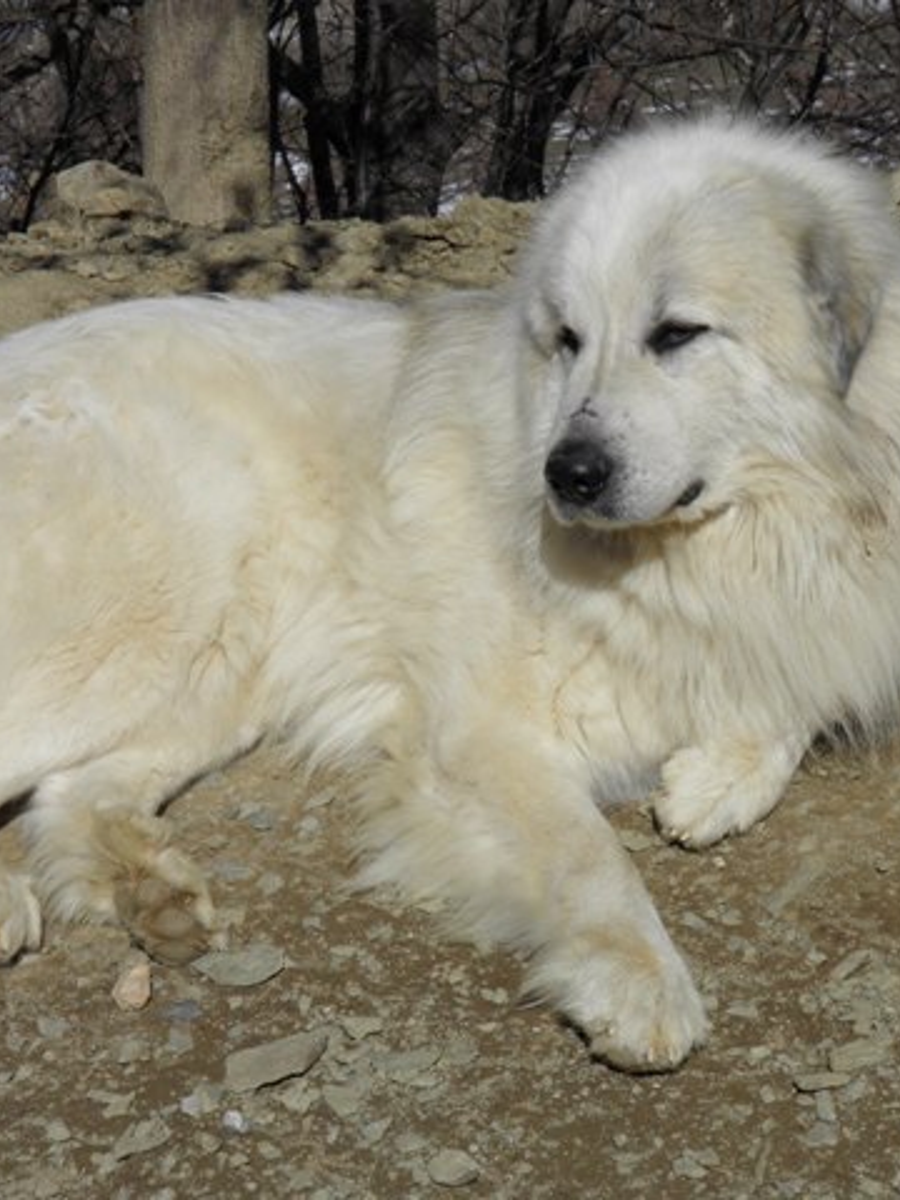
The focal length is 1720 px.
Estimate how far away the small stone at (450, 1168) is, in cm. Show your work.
Edge pixels: (425, 1169), (482, 1169)
Physical size ≈ 9.4 cm
Apparent size = 482 − 425 = 57 px
Distance = focal length × physical size ÷ apparent size = 1720 × 9.4 ÷ 57 = 283.6 cm
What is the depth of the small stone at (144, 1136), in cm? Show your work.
Edge pixels: (110, 1151), (169, 1127)
Physical size ≈ 10.9 cm
Apparent size = √((169 − 110)² + (1151 − 1127)²) = 64 px
Distance = focal length × physical size ÷ apparent size = 1720 × 10.9 ÷ 64 = 292.9 cm
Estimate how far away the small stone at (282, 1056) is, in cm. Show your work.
Edge pixels: (223, 1076), (327, 1046)
Physical size ≈ 19.8 cm
Apparent size = √((327 − 223)² + (1076 − 1046)²) = 108 px
Distance = focal length × physical size ÷ apparent size = 1720 × 19.8 ÷ 108 = 315.3 cm
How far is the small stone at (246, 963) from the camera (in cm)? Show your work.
Edge pixels: (201, 977), (286, 957)
Physical size ≈ 17.5 cm
Apparent size = √((286 − 201)² + (977 − 957)²) = 87 px
Distance = focal length × physical size ÷ apparent size = 1720 × 17.5 ÷ 87 = 346.0 cm
